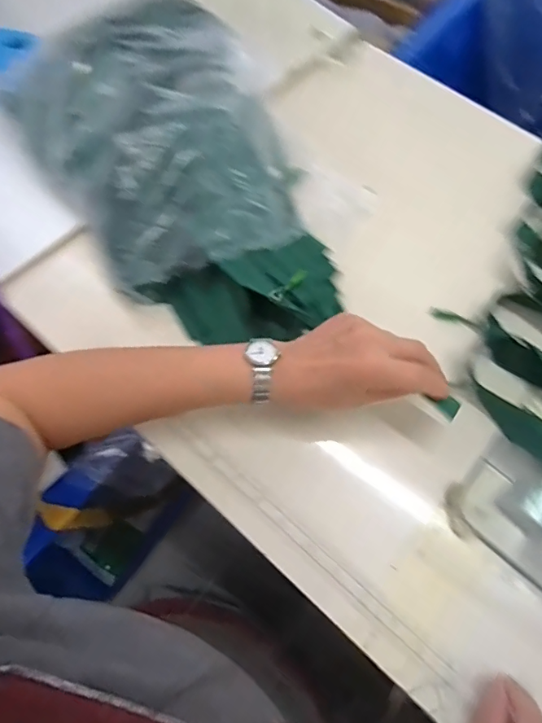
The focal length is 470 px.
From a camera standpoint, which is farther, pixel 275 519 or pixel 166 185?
pixel 166 185

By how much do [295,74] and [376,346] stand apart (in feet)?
1.343

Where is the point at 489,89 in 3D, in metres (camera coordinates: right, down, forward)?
(0.457, -0.569, 0.966)

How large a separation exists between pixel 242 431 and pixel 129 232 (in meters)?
0.205

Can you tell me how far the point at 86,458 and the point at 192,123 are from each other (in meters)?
0.446

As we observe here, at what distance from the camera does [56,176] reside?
1.518 ft

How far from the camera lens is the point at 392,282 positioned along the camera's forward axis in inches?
17.97

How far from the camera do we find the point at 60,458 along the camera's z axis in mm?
649

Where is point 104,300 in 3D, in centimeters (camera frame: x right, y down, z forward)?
(-17.1, -6.3, 49.4)

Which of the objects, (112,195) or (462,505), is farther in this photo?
(112,195)

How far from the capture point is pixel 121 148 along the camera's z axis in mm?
432

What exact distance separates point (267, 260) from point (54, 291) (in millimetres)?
217

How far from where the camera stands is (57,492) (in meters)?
0.648

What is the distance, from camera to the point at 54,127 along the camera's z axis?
46.0cm

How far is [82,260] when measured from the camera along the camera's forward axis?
48.1 cm

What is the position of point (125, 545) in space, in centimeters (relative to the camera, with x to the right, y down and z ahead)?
(-29.8, 37.9, 99.4)

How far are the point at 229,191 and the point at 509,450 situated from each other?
0.336m

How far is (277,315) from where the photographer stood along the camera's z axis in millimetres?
429

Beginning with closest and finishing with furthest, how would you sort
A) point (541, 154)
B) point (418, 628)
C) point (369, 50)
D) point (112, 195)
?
1. point (418, 628)
2. point (112, 195)
3. point (541, 154)
4. point (369, 50)

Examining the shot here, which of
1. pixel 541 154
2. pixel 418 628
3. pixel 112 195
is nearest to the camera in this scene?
pixel 418 628

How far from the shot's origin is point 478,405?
0.402 m

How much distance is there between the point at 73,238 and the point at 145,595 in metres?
0.371
